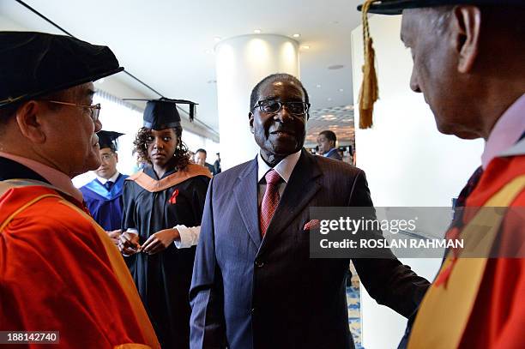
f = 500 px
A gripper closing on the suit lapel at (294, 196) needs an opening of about 7 centimeters.
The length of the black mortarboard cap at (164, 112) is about 31 centimeters.
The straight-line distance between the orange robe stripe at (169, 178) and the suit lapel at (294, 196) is 88 centimeters.
